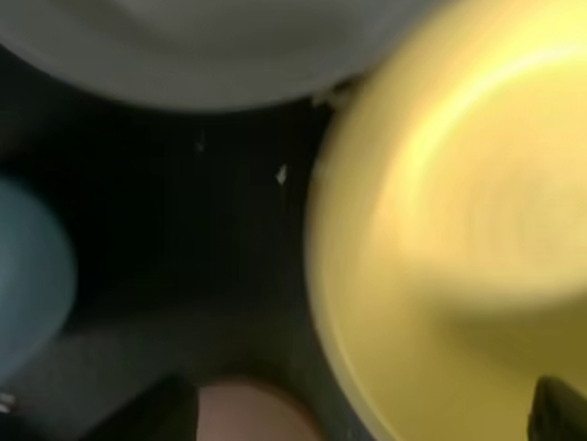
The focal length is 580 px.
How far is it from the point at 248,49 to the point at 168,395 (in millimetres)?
106

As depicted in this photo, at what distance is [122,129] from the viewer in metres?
0.18

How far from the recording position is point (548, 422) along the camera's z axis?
83 mm

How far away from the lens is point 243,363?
18.7 centimetres

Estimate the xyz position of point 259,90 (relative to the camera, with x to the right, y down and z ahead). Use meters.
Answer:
(-0.009, -0.036, 0.162)

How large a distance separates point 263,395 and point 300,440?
1.8 cm

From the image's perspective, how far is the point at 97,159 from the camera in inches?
7.34

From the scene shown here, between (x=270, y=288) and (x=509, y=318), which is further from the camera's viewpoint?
(x=270, y=288)

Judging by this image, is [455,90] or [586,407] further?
[455,90]

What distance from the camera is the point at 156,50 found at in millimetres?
166

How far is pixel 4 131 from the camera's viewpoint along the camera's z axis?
193 mm

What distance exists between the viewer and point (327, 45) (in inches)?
6.26

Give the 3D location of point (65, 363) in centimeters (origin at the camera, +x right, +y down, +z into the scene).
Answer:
(-7.5, 4.7, 20.4)

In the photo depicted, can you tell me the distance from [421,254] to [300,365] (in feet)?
0.18

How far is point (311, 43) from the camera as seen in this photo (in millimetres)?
160

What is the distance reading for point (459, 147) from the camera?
15.1 cm

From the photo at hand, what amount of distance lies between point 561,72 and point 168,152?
0.375ft

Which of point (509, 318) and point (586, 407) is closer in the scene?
point (586, 407)

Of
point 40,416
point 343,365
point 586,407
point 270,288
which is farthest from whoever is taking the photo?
point 40,416

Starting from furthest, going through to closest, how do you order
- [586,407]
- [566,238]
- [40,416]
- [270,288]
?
[40,416] > [270,288] > [566,238] > [586,407]

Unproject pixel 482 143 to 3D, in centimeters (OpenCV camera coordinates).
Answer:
(5.1, -2.0, 15.0)

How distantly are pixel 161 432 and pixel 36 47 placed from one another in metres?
0.12

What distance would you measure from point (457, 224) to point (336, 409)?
0.233ft
